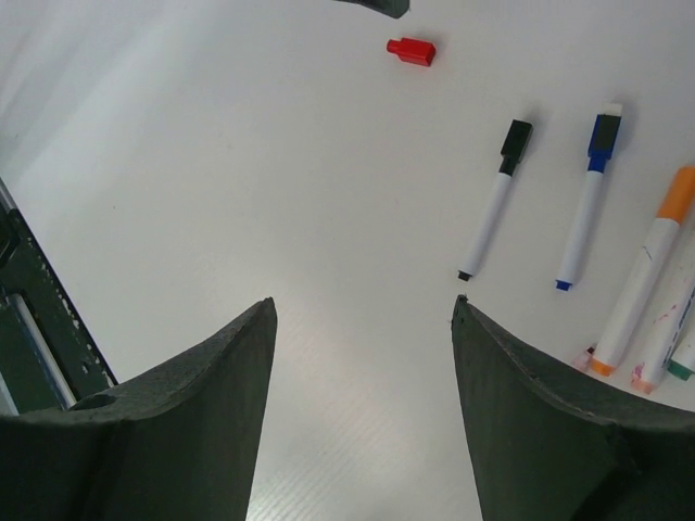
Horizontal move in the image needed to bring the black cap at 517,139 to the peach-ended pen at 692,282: right.
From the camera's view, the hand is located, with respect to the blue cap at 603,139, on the left.
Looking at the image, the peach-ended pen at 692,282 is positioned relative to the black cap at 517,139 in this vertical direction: down.
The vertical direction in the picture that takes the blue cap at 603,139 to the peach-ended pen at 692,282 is down.
